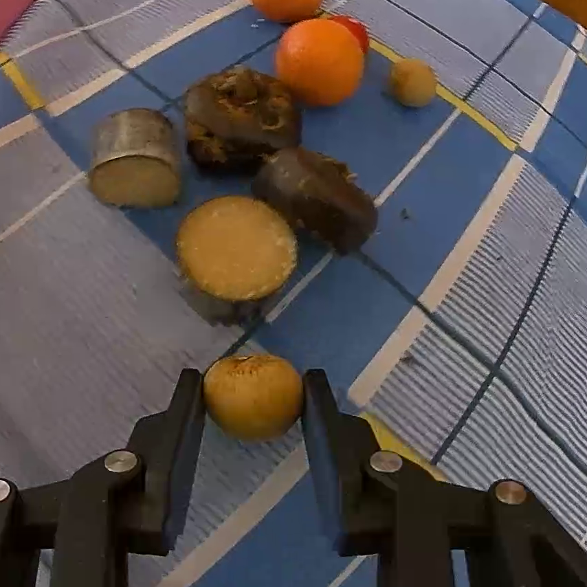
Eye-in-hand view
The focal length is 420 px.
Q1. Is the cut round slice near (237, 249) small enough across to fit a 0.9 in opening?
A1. No

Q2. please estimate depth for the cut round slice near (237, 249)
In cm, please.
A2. 12.3 cm

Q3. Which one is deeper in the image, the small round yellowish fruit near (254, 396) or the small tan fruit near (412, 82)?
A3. The small tan fruit

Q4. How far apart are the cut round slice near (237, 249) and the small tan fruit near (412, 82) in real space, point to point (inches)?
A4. 4.8 in

